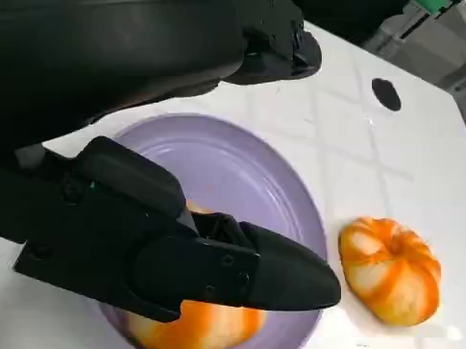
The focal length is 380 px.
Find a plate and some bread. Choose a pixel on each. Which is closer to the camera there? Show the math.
Plate: pixel (255, 187), depth: about 33.1 cm
Bread: pixel (192, 332), depth: about 21.7 cm
Compare the depths: 21.7 < 33.1
Closer: bread
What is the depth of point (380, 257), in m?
0.329
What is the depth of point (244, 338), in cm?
24.0
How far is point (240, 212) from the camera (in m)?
0.314
